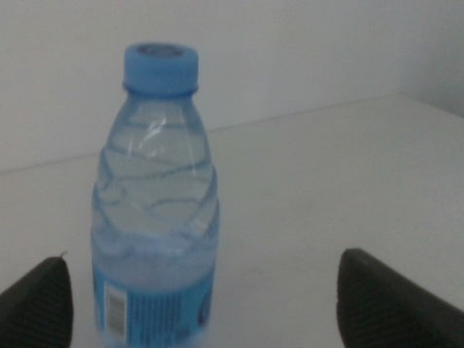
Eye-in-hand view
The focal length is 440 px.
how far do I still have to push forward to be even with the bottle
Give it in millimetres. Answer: 72
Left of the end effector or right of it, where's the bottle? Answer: left
